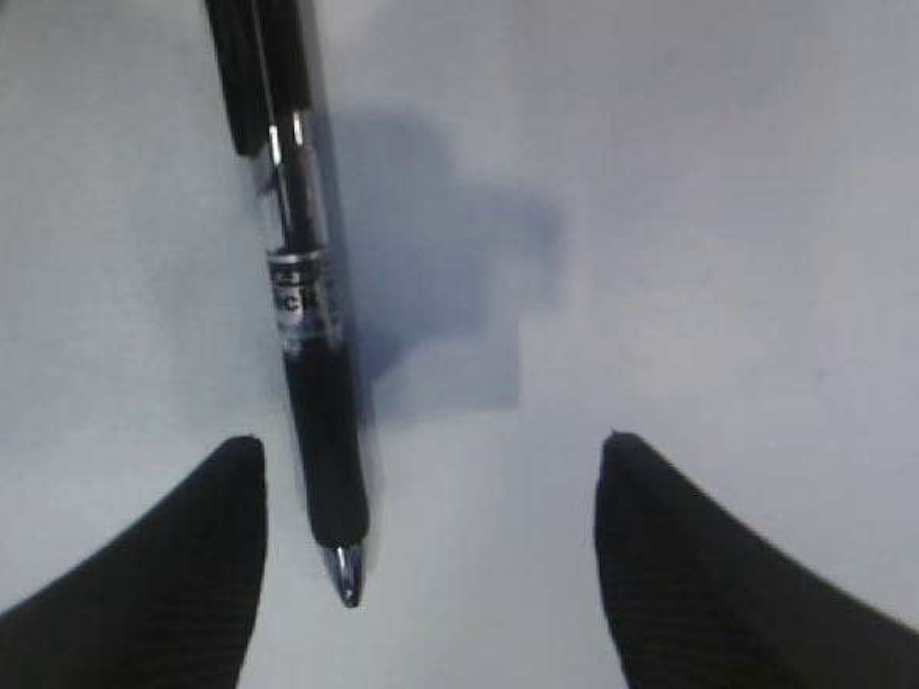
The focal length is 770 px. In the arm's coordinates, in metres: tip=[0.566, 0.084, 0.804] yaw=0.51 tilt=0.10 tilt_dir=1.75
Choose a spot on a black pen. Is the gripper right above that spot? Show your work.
Black pen: at (301, 296)
Spot straight below the gripper: (425, 409)
Offset right in the image ~ -0.023 m
Offset up in the image ~ 0.025 m
Image right, in the arm's axes = (cos(yaw), sin(yaw)) = (cos(0.51), sin(0.51)) = (0.873, 0.488)
Image up, in the arm's axes = (-sin(yaw), cos(yaw)) = (-0.488, 0.873)
Move = offset right * image right + offset up * image up = -0.023 * (0.873, 0.488) + 0.025 * (-0.488, 0.873) = (-0.032, 0.011) m
Target = tip + move = (0.566, 0.084) + (-0.032, 0.011) = (0.534, 0.095) m
Distance to move = sqrt((-0.032)**2 + 0.011**2) = 0.034 m
Lined up (within 0.02 m)? 0.034 >= 0.02, so no
